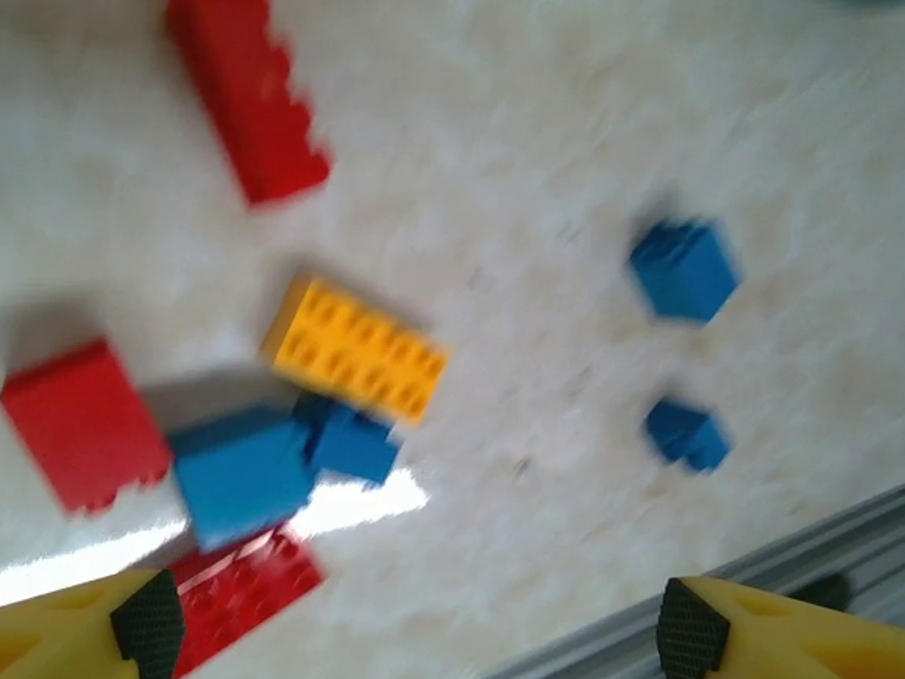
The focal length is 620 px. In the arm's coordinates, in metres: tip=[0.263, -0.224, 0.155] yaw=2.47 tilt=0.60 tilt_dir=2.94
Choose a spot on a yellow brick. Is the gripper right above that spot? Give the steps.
Yellow brick: pixel (348, 351)
Going straight down, the gripper lands at: (205, 406)
Offset right in the image ≈ 0.046 m
Offset up in the image ≈ 0.019 m
Image right, in the arm's axes = (cos(yaw), sin(yaw)) = (cos(2.47), sin(2.47)) = (-0.783, 0.622)
Image up, in the arm's axes = (-sin(yaw), cos(yaw)) = (-0.622, -0.783)
Move = offset right · image right + offset up · image up = 0.046 · (-0.783, 0.622) + 0.019 · (-0.622, -0.783) = (-0.048, 0.014) m
Target = tip + move = (0.263, -0.224) + (-0.048, 0.014) = (0.215, -0.210) m
Length of the move = √((-0.048)² + 0.014²) = 0.050 m
Lined up (within 0.02 m)? 0.050 ≥ 0.02, so no
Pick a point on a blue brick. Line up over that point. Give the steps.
Blue brick: pixel (681, 264)
Going straight down, the gripper lands at: (205, 406)
Offset right in the image ≈ 0.206 m
Offset up in the image ≈ 0.050 m
Image right, in the arm's axes = (cos(yaw), sin(yaw)) = (cos(2.47), sin(2.47)) = (-0.783, 0.622)
Image up, in the arm's axes = (-sin(yaw), cos(yaw)) = (-0.622, -0.783)
Move = offset right · image right + offset up · image up = 0.206 · (-0.783, 0.622) + 0.050 · (-0.622, -0.783) = (-0.192, 0.089) m
Target = tip + move = (0.263, -0.224) + (-0.192, 0.089) = (0.071, -0.135) m
Length of the move = √((-0.192)² + 0.089²) = 0.212 m
Lined up before moving (within 0.02 m)? 0.212 ≥ 0.02, so no
